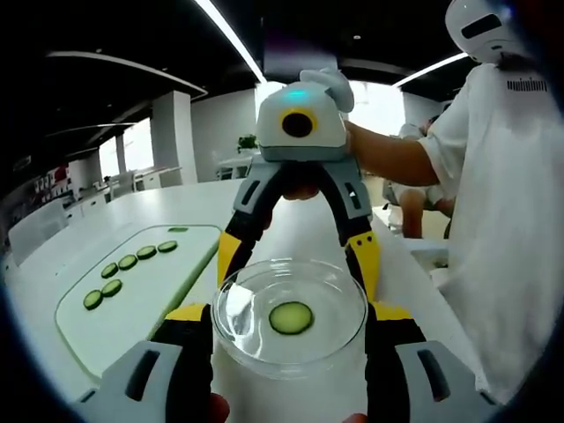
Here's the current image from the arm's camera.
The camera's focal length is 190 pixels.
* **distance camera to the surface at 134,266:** 18 centimeters
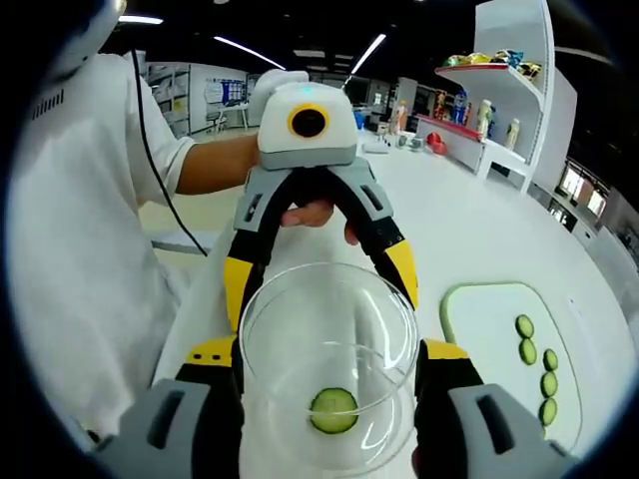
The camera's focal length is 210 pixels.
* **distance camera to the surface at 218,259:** 21 centimeters
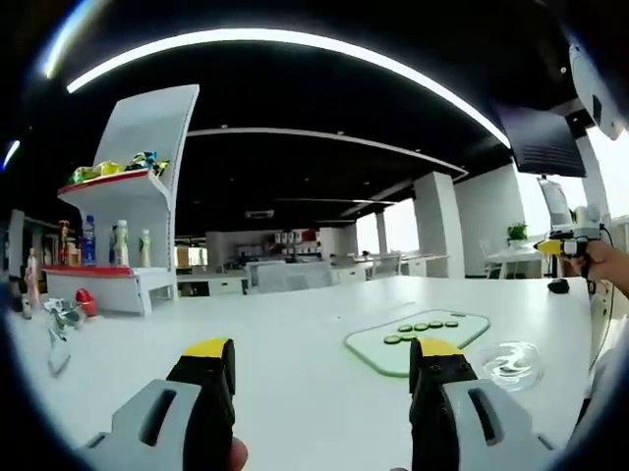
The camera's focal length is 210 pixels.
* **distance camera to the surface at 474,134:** 262 centimeters
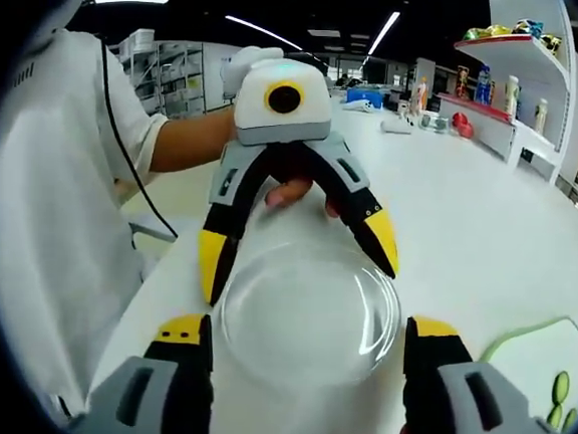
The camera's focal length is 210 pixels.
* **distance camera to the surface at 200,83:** 375 centimeters
